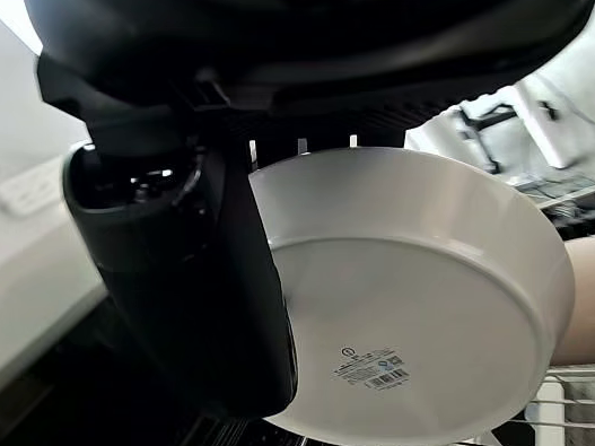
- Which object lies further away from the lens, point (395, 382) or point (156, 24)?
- point (395, 382)
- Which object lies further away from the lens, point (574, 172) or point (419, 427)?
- point (574, 172)
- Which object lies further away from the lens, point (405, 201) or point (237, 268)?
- point (405, 201)
